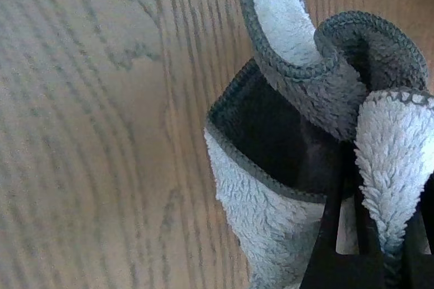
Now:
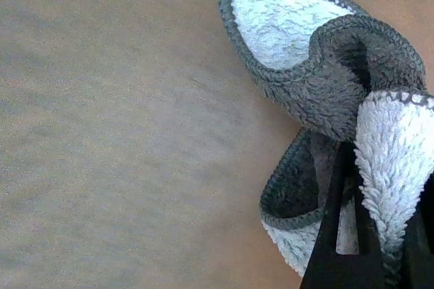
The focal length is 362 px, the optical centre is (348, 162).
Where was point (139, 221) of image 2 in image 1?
out of view
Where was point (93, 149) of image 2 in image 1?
out of view
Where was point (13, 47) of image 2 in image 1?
out of view
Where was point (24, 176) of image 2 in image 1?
out of view
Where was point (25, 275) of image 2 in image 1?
out of view
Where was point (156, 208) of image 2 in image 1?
out of view
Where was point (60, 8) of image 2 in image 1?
out of view
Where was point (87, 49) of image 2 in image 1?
out of view
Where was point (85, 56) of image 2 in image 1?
out of view
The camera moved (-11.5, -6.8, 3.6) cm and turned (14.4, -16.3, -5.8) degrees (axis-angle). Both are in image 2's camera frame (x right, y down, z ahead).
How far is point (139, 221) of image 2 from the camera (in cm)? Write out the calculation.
Match in image 1: out of view, so can't triangulate
Depth ≈ 14.1 cm
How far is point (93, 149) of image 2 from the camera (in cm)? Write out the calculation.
Match in image 1: out of view, so can't triangulate
Depth ≈ 13.9 cm
